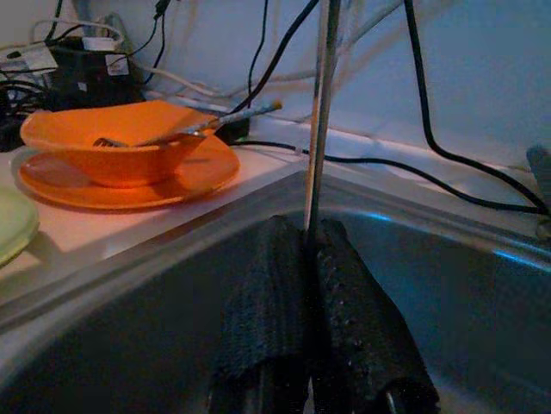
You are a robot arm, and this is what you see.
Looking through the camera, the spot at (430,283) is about 31.3 cm away.
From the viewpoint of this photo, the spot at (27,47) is 57.5 cm away.
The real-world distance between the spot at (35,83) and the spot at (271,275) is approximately 80.4 cm.
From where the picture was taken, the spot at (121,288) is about 22.8 cm away.
